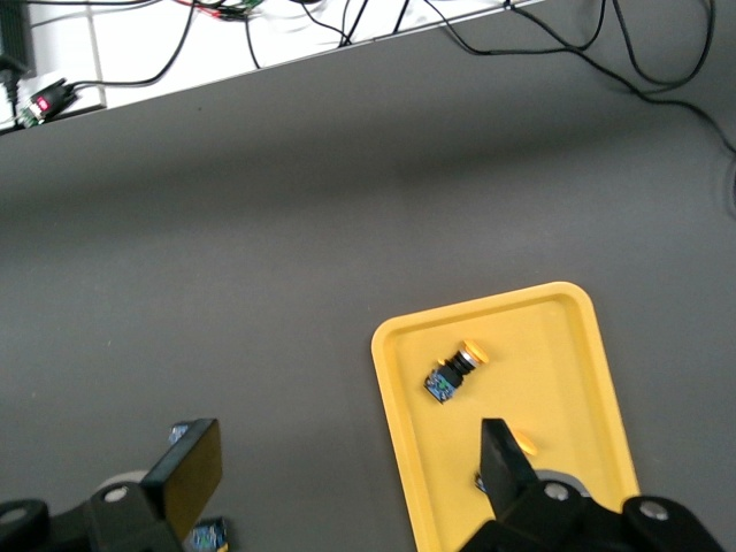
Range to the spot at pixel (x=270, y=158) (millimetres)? 599 millimetres.
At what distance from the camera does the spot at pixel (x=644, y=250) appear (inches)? 21.0 inches.
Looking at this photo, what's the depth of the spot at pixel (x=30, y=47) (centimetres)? 70.9 centimetres.
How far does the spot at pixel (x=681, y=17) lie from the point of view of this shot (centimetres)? 53.1 centimetres.
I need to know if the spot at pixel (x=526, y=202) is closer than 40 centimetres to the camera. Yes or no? No.
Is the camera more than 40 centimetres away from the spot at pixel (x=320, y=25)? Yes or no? Yes.
